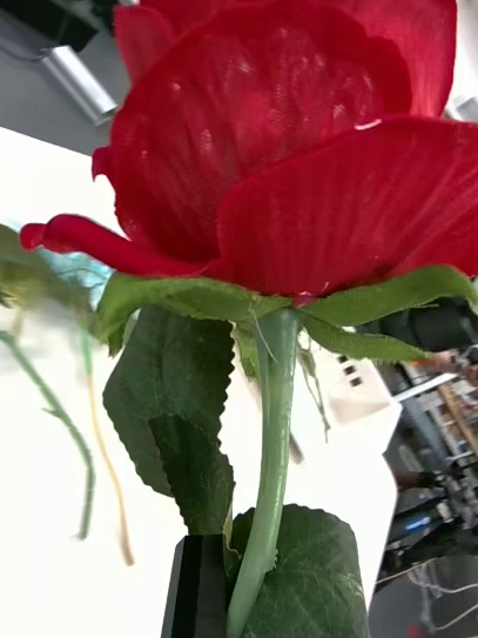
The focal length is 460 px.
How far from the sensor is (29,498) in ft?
1.053

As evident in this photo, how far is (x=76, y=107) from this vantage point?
2.248 metres

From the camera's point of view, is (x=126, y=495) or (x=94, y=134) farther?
(x=94, y=134)

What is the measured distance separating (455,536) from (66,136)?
2080 mm

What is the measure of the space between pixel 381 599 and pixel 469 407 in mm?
1243

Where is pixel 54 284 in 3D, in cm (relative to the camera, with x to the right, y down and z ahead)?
(-16.8, -3.1, 41.8)

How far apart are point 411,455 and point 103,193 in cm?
389.6

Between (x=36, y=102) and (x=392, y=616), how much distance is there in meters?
3.003

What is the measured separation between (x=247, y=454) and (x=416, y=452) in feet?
12.845

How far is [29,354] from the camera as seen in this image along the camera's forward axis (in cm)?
38.2

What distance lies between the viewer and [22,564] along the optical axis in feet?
0.966

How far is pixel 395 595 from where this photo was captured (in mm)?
2485

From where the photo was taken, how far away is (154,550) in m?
0.386

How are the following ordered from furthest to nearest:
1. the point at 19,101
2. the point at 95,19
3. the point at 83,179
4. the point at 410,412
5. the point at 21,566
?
the point at 410,412 > the point at 95,19 > the point at 19,101 > the point at 83,179 > the point at 21,566

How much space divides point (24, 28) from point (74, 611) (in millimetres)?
2661

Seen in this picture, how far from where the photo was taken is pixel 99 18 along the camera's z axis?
8.871 ft

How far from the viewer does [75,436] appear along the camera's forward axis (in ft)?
1.229

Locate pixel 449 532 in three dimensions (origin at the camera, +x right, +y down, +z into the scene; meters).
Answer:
(0.502, 0.512, 1.095)

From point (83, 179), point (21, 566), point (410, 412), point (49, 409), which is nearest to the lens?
point (21, 566)

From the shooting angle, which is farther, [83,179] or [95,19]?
[95,19]

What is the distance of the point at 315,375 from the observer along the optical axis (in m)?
0.867

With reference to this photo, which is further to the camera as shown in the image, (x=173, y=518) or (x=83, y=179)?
(x=83, y=179)

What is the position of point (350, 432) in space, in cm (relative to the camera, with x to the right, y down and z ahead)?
(21.0, 21.5, 86.8)
